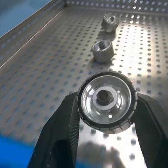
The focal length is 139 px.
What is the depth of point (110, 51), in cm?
22.6
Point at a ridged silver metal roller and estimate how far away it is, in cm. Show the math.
Location: (106, 102)
Endpoints: (98, 129), (115, 72)
Span in the image = sqrt((115 - 98)^2 + (129 - 72)^2) = 59 px
Actual span ≈ 4.0 cm
Depth = focal length * actual span / span in the image = 139 * 4.0 / 59 = 9.4 cm
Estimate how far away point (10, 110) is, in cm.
18.5
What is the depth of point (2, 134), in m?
0.163
